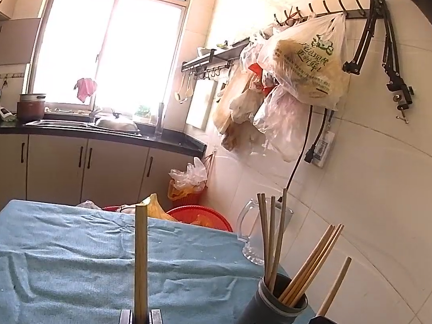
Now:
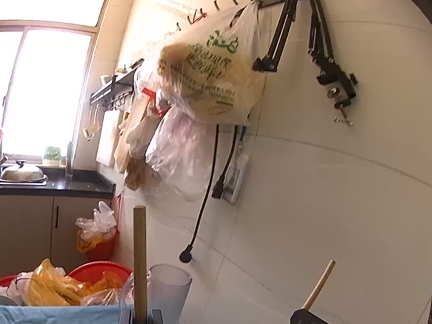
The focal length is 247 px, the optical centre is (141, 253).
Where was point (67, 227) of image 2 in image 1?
[158, 177]
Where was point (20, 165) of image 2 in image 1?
[115, 116]
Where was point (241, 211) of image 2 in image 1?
[326, 175]
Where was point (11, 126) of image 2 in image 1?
[103, 81]
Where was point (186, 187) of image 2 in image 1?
[285, 150]
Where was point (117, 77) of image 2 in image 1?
[216, 51]
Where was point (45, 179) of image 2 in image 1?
[139, 132]
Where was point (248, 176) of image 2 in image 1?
[333, 148]
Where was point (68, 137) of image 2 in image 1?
[159, 98]
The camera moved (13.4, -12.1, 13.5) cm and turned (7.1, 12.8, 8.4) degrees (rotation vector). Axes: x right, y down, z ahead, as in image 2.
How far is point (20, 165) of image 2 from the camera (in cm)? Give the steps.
Same point in image 1: (115, 116)
Lens distortion: too large to triangulate
Depth ≈ 133.2 cm
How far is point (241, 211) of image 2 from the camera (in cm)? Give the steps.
Same point in image 1: (326, 175)
Lens distortion: too large to triangulate
Depth ≈ 51.8 cm
